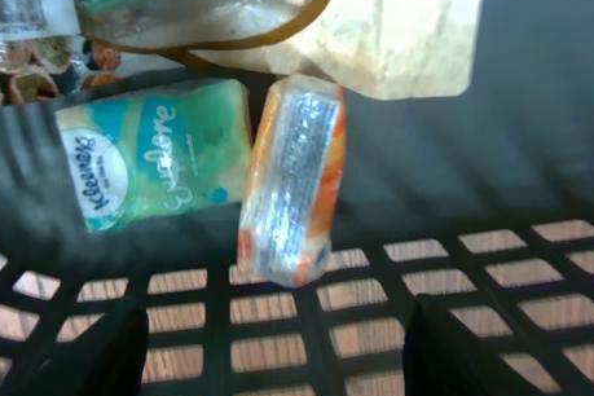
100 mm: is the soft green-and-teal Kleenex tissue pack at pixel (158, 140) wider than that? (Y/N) N
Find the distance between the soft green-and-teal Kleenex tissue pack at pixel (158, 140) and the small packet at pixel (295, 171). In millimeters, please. The distance is about 54 mm.
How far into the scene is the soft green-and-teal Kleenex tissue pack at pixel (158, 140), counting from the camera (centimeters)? The depth is 16.3 cm.
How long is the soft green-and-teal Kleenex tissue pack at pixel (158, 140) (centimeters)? It measures roughly 7.2 cm.
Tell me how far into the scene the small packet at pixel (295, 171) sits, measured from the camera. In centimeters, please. It's 15.4 cm away.
